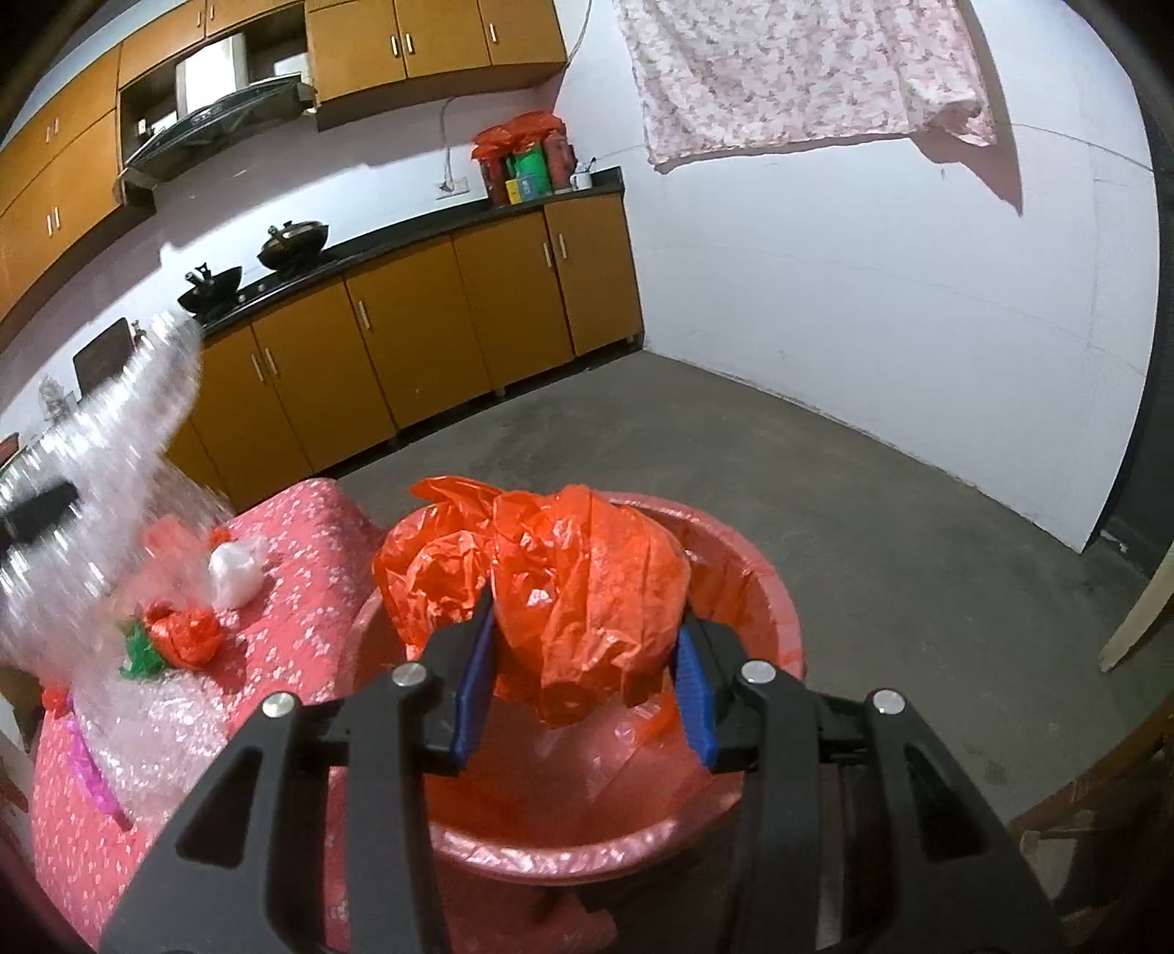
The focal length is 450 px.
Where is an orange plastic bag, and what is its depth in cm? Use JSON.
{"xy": [588, 581], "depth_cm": 9.6}
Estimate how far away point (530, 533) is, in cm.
10.8
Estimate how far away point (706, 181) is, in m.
1.23
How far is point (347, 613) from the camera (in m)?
0.30
